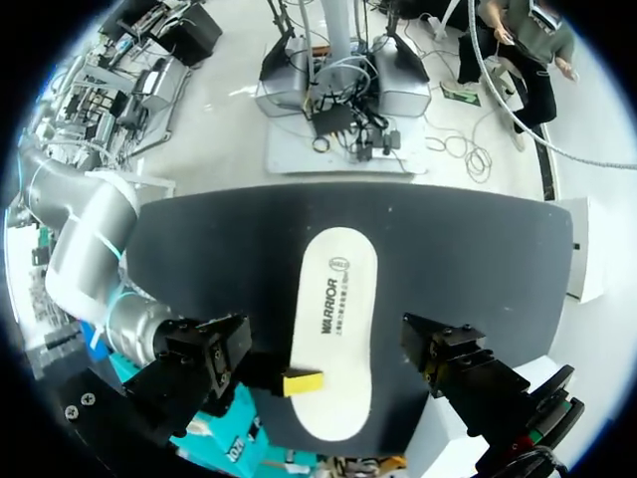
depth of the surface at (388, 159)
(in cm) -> 91.4 cm.
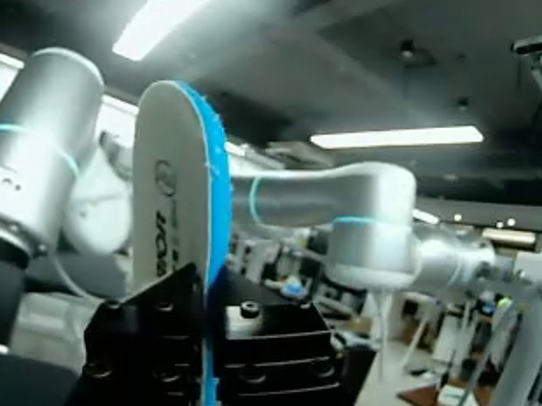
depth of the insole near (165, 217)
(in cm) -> 13.1 cm.
